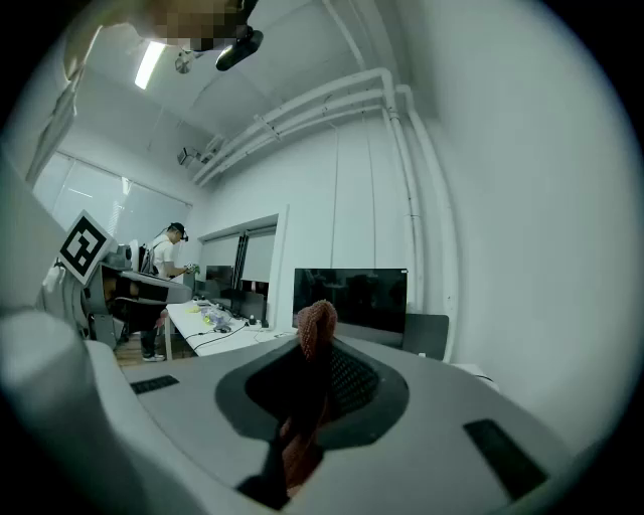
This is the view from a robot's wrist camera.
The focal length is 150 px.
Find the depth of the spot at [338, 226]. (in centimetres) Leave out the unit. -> 110.3
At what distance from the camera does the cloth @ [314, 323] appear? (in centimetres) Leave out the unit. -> 8.5
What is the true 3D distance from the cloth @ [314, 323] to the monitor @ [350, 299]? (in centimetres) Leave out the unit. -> 66.5
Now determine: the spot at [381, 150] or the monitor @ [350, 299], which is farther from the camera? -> spot at [381, 150]
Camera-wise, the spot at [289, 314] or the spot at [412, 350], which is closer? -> spot at [412, 350]
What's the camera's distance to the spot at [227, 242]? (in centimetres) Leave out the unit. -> 205.6
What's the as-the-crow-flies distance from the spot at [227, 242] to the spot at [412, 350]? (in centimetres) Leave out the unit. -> 241.9
